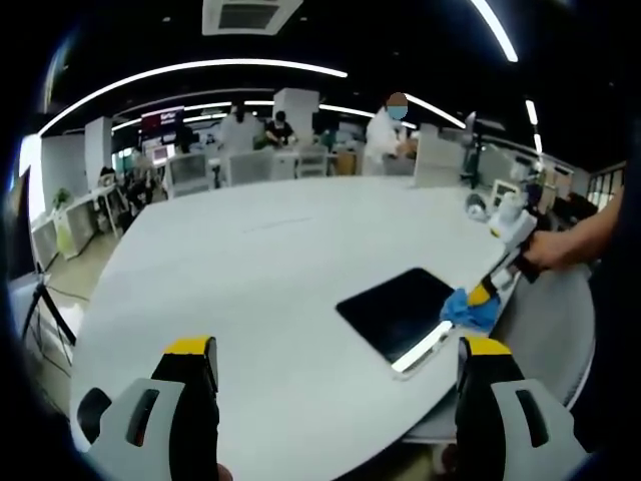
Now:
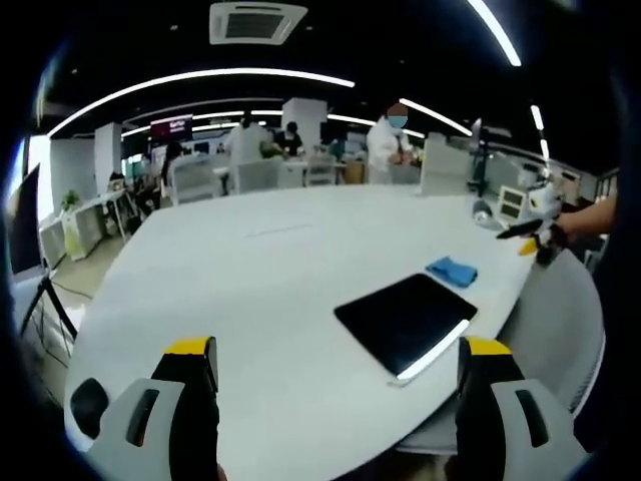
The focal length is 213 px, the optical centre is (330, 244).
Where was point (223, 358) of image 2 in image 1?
[228, 358]
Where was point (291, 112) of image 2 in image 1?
[282, 102]
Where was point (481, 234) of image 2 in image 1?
[475, 228]
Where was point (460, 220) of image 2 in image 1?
[453, 214]
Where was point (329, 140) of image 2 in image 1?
[320, 131]
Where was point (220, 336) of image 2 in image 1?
[219, 334]
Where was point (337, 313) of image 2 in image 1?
[338, 308]
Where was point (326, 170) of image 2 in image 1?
[317, 161]
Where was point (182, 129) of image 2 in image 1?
[173, 121]
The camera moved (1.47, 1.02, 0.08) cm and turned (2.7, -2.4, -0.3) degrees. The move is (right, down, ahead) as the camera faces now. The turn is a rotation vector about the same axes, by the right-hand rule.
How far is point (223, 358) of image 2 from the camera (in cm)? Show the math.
In image 1: (228, 358)
Lens distortion: too large to triangulate
Depth by eye ≈ 22.6 cm
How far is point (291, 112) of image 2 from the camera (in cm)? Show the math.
In image 1: (282, 102)
Lens distortion: too large to triangulate
Depth by eye ≈ 552.5 cm
